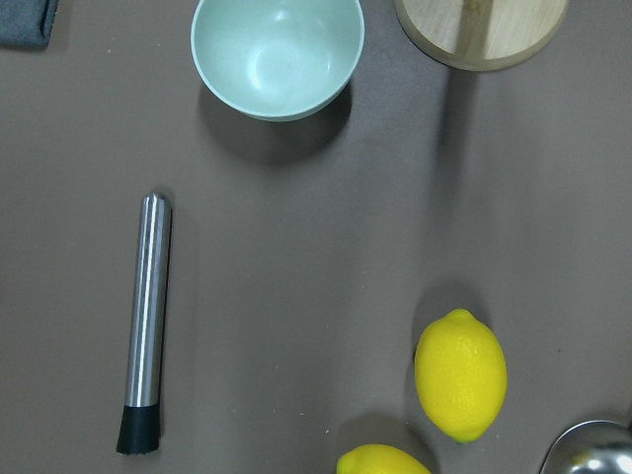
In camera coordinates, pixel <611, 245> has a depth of 14.5 inches.
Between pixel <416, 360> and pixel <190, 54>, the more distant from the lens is pixel <190, 54>.
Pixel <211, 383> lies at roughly 14.8 inches from the camera.
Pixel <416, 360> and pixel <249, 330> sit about 5.4 inches from each other.
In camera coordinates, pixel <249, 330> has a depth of 14.9 inches.
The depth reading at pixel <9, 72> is 16.6 inches.
